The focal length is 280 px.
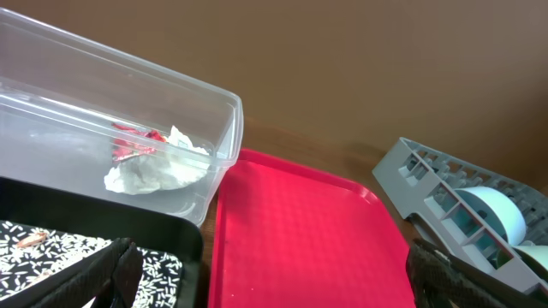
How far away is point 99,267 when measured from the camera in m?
0.07

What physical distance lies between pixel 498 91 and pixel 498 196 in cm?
37.3

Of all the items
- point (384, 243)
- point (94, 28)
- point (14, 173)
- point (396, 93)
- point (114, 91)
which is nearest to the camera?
point (14, 173)

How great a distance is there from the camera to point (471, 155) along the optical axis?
0.75 metres

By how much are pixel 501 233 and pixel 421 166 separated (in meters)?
0.17

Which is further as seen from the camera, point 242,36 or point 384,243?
point 242,36

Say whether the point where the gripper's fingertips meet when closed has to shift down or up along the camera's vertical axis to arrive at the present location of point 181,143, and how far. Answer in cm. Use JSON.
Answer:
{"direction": "up", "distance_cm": 4.7}

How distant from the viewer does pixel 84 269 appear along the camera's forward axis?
2.75 inches

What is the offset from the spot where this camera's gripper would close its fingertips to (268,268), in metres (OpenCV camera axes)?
(-0.006, 0.089, 0.206)

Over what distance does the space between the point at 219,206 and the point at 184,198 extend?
42mm

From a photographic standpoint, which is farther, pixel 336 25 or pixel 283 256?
pixel 336 25

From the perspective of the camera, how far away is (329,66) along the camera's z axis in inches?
22.97

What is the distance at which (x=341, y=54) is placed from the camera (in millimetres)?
573

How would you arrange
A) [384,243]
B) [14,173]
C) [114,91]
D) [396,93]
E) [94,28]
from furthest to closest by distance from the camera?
1. [396,93]
2. [94,28]
3. [384,243]
4. [114,91]
5. [14,173]

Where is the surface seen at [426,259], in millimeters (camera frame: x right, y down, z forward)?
(46, 32, 83)

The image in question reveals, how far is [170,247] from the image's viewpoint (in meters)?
0.27

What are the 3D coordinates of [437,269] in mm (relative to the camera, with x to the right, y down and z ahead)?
(46, 32, 77)

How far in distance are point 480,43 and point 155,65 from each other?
0.65 metres

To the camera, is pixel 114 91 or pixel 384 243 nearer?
pixel 114 91

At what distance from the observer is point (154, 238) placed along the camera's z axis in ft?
0.86

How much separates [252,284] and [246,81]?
0.42 metres

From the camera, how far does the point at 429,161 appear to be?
0.65m

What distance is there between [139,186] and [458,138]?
29.71 inches

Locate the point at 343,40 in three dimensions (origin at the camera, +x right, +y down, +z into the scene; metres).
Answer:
(0.140, -0.231, 0.559)

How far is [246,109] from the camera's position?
0.61 m

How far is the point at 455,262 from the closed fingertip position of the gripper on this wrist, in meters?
0.05

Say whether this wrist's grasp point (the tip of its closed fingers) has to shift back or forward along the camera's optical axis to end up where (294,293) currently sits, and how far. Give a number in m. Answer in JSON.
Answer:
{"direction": "forward", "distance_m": 0.193}
